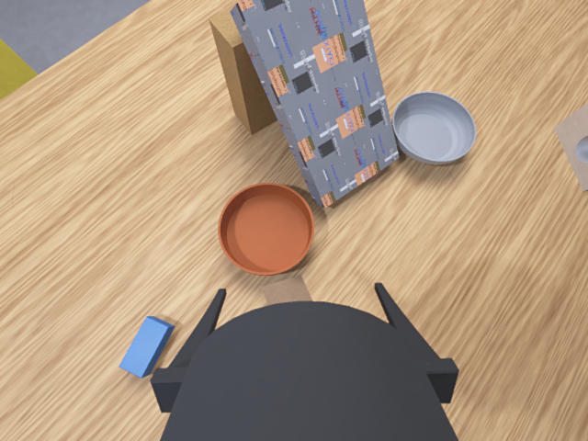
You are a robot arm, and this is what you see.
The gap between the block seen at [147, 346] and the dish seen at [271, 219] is 8 cm.
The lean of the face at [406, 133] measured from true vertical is 90°.
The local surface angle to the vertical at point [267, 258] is 90°.
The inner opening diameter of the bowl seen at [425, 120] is 9 cm.
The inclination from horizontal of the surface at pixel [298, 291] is 48°.
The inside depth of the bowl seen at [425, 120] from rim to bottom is 2 cm.
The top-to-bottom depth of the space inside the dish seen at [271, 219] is 2 cm.
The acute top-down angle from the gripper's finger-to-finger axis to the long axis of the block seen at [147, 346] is 65°.
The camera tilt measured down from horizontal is 71°.
